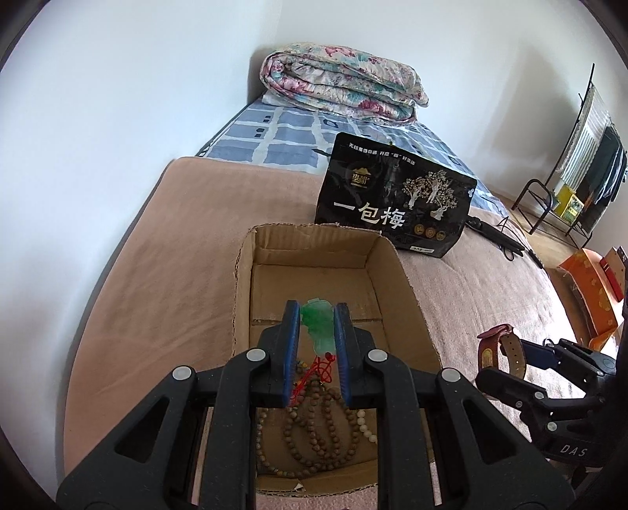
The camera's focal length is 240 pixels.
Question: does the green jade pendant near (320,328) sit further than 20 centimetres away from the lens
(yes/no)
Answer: No

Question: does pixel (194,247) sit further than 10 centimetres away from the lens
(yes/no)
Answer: Yes

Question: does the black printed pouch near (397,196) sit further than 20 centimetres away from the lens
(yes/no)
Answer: Yes

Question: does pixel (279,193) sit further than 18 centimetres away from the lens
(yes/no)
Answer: Yes

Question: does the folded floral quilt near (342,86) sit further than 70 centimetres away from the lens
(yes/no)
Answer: Yes

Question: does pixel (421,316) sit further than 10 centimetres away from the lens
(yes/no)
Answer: Yes

